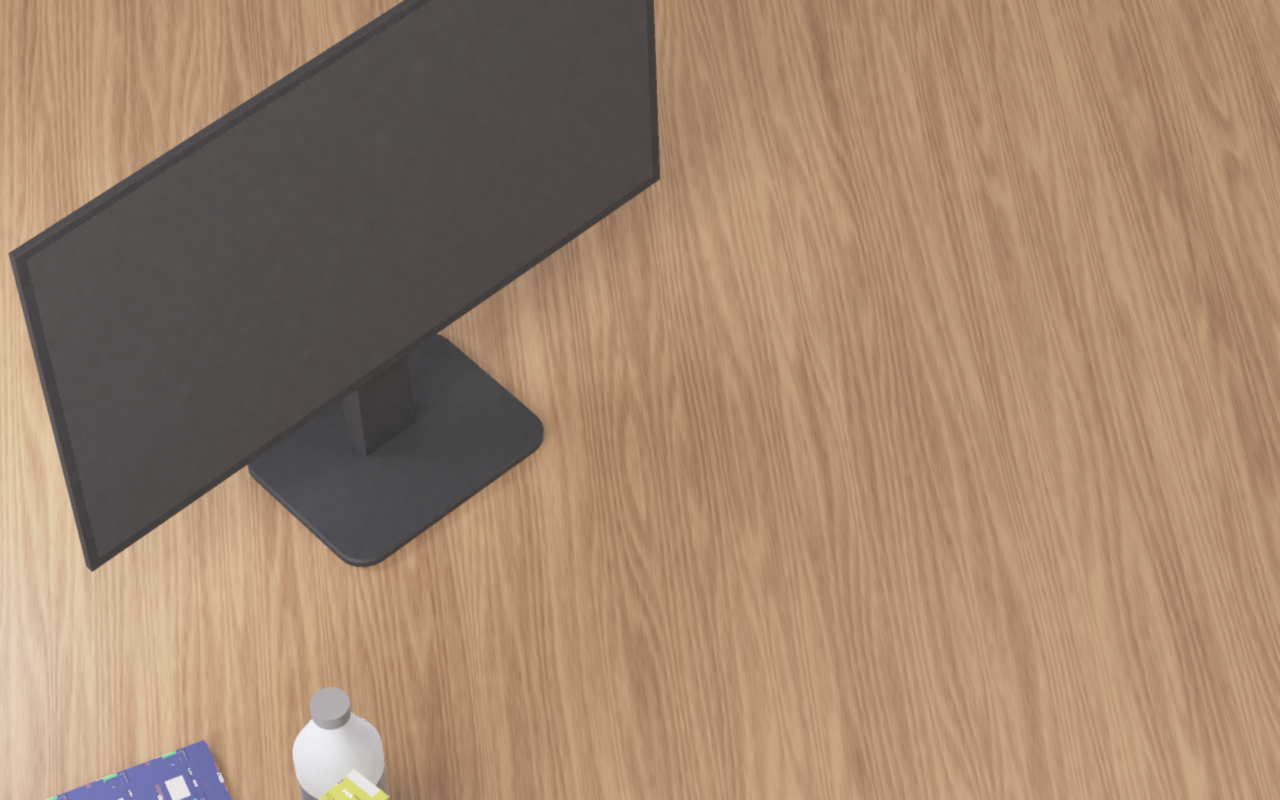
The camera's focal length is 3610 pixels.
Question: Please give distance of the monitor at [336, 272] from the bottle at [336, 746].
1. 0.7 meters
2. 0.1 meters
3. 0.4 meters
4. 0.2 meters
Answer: 3. 0.4 meters

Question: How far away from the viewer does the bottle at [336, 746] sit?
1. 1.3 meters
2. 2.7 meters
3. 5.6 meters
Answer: 2. 2.7 meters

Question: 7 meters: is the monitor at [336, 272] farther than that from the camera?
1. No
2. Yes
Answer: 1. No

